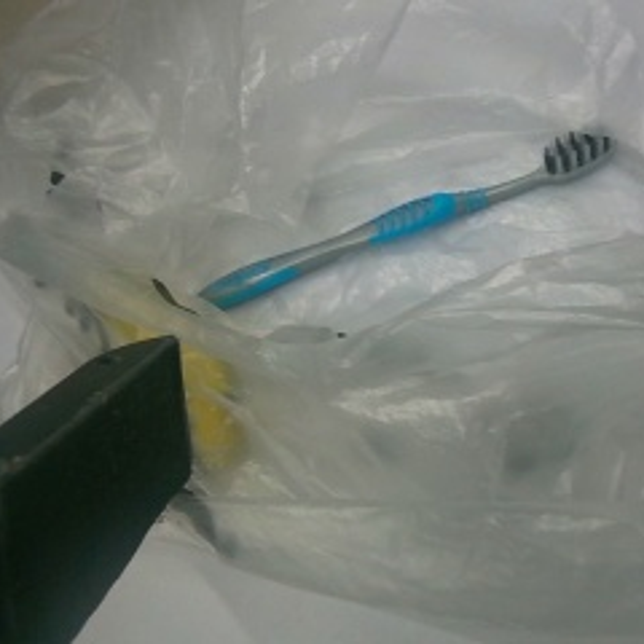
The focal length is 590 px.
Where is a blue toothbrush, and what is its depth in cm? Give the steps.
Location: (409, 224)
Opposite edges: (214, 303), (611, 140)
Size in the image = √((611 - 214)² + (303 - 140)²) = 429 px
Actual size ≈ 17.6 cm
Depth = focal length × actual size / size in the image = 590 × 17.6 / 429 = 24.2 cm
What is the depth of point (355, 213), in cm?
24.9
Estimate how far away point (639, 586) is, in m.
0.176
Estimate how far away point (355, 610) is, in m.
0.190
